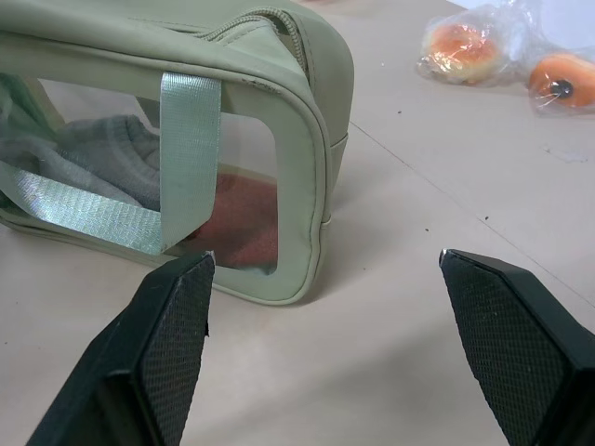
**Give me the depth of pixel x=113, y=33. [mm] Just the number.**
136

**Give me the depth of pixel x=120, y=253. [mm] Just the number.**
245

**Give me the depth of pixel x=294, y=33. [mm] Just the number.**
151

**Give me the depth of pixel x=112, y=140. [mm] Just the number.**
270

